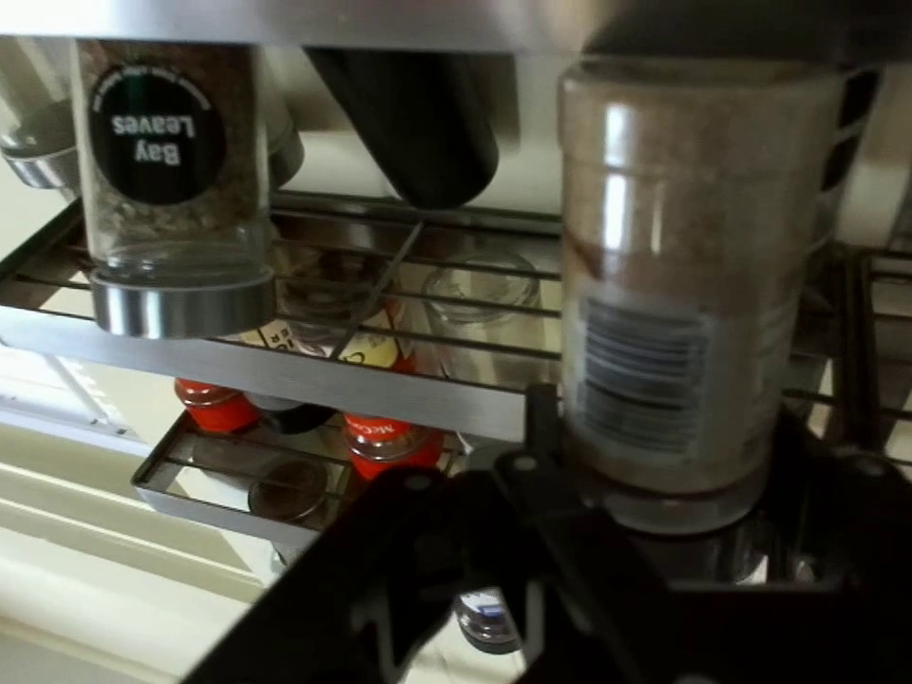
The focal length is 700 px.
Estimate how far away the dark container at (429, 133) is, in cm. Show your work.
Physical size ≈ 3.8 cm
Opposite edges: (362, 142), (473, 69)
Size in pixels = √((473 − 362)² + (142 − 69)²) = 133 px
Distance = focal length × physical size ÷ size in pixels = 700 × 3.8 ÷ 133 = 20.0 cm
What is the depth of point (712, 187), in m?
0.104
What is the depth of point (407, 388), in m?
0.213
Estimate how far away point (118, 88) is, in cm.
15.6
